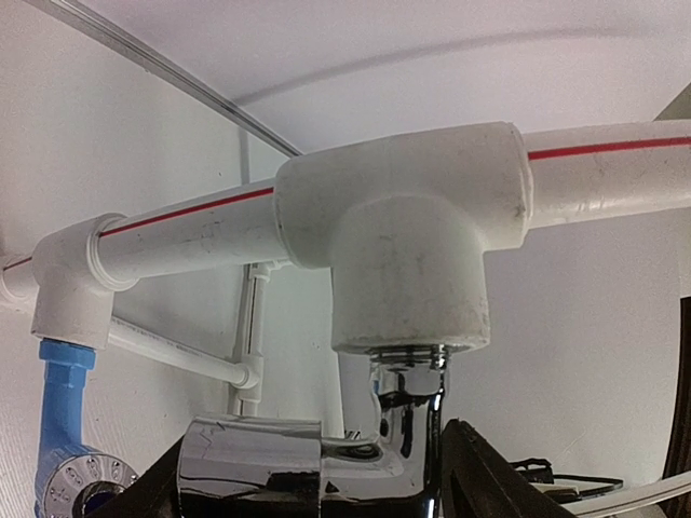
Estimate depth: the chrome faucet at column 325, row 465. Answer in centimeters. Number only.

6.6

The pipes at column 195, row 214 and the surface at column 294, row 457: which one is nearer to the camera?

surface at column 294, row 457

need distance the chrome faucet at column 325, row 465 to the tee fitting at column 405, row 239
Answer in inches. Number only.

2.0

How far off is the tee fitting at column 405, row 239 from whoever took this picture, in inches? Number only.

3.0

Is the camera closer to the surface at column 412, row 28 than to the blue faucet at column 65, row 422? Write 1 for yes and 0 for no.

0

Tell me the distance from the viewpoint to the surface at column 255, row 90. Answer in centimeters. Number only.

55.0

